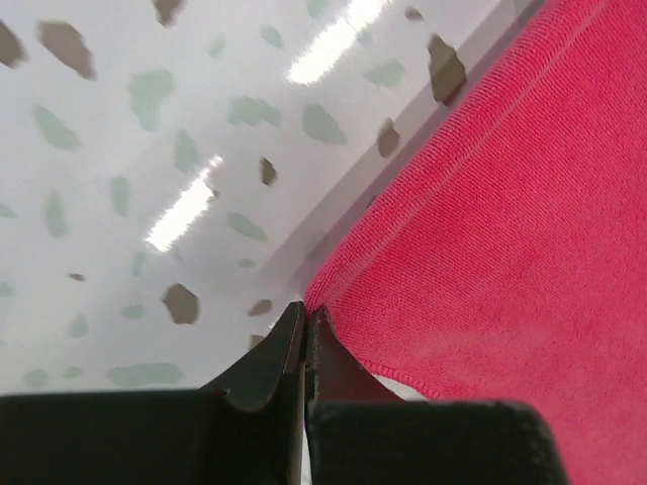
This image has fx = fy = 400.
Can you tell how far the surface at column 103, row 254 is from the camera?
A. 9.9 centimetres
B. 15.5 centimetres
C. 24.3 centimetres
B.
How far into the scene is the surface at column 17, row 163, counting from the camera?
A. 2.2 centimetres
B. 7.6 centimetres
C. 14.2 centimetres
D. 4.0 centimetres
C.
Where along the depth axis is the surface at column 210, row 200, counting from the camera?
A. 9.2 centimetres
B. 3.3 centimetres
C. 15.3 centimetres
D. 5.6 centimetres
C.
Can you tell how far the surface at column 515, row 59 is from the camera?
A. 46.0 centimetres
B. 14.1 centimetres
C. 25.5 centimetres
B.
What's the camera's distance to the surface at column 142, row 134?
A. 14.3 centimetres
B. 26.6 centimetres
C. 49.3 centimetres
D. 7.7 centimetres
A.
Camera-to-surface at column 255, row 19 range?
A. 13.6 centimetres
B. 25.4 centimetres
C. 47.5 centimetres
A.
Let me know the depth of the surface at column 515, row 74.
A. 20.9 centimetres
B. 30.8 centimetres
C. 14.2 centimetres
C.
